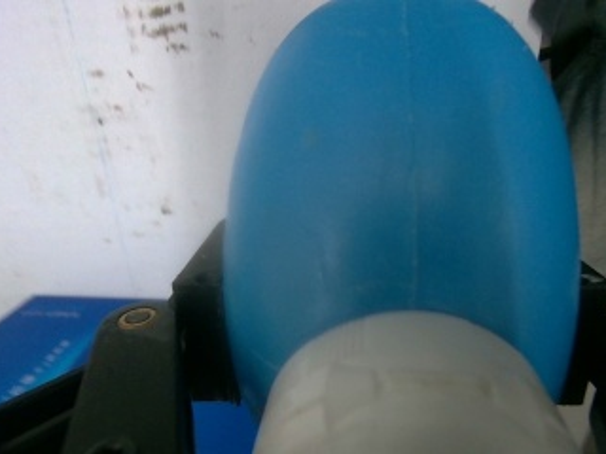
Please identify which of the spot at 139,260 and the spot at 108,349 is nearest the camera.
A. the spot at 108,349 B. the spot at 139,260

A. the spot at 108,349

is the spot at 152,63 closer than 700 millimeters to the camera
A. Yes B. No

A. Yes

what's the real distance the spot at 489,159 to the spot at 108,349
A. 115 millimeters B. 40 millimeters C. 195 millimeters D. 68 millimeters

D. 68 millimeters

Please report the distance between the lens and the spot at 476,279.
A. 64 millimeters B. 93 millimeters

A. 64 millimeters

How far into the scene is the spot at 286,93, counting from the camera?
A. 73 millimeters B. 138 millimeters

A. 73 millimeters

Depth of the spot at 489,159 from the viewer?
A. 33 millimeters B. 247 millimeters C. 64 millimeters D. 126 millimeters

C. 64 millimeters

